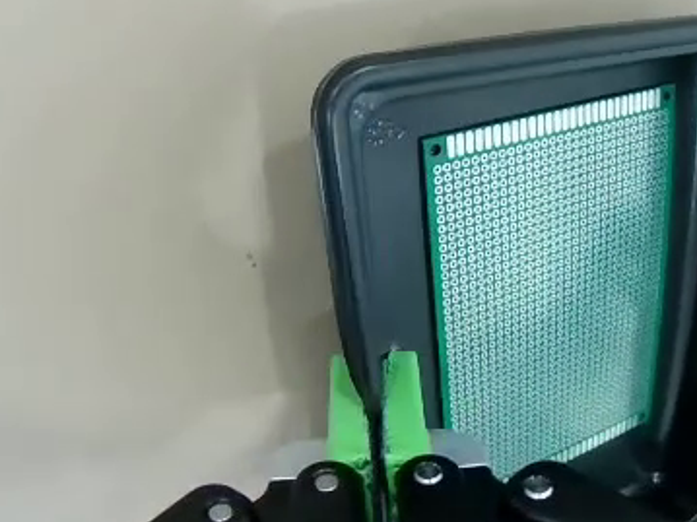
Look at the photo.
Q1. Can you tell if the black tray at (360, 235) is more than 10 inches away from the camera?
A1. no

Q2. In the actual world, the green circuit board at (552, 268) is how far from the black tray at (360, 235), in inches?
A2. 2.8

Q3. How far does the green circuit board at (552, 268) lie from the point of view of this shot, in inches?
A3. 6.6

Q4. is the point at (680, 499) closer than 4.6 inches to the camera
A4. no

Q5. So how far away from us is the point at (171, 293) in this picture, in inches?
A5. 5.7

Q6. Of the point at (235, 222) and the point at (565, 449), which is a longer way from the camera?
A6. point at (565, 449)

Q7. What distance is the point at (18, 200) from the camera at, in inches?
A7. 4.9

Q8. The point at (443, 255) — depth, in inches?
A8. 6.0

